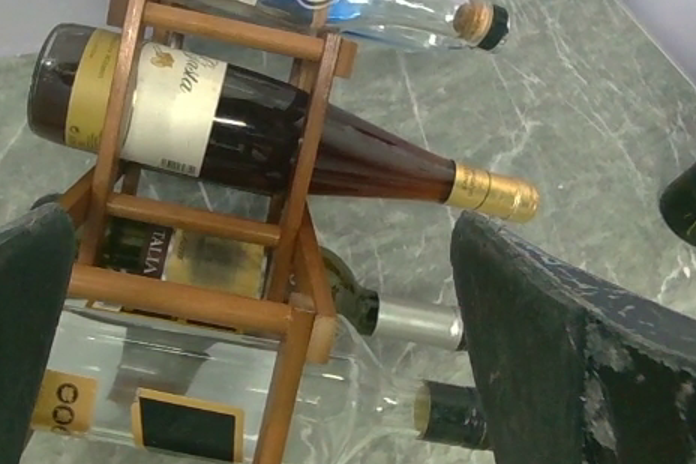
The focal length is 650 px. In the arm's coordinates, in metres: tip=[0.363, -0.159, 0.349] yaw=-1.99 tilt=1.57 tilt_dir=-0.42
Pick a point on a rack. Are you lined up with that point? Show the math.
Rack: pixel (294, 317)
Spot straight below the gripper: (197, 433)
Error right in the image ~ 0.028 m
Error up in the image ~ 0.025 m
Image right, in the arm's axes = (cos(yaw), sin(yaw)) = (cos(-1.99), sin(-1.99)) = (-0.407, -0.913)
Image up, in the arm's axes = (-sin(yaw), cos(yaw)) = (0.913, -0.407)
Move = error right * image right + error up * image up = 0.028 * (-0.407, -0.913) + 0.025 * (0.913, -0.407) = (0.011, -0.036) m
New position = tip + move = (0.363, -0.159) + (0.011, -0.036) = (0.374, -0.195) m
Length of the move = sqrt(0.011**2 + (-0.036)**2) = 0.038 m
Lined up (within 0.02 m)? 0.038 >= 0.02, so no
